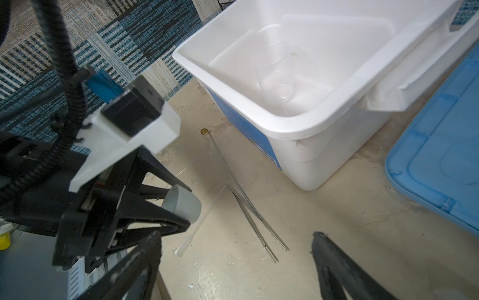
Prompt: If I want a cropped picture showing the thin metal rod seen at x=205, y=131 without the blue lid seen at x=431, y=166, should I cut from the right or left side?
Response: right

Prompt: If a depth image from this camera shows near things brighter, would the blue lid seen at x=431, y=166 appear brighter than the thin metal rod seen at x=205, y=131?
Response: yes

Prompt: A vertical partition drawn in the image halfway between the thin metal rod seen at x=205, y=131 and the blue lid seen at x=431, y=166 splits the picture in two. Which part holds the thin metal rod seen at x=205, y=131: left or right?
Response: left

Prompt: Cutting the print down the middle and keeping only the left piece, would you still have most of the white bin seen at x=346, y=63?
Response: no

